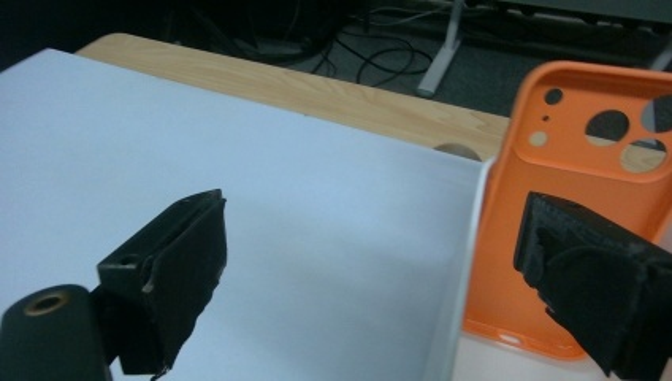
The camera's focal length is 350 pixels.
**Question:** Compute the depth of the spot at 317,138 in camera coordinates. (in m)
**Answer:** Estimated at 0.330 m.

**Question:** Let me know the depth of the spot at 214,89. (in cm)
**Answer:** Roughly 42.1 cm from the viewpoint.

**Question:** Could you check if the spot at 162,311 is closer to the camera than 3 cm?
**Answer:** nope

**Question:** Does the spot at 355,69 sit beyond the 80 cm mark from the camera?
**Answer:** yep

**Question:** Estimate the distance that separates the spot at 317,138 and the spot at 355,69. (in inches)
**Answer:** Best guess: 52.1 in.

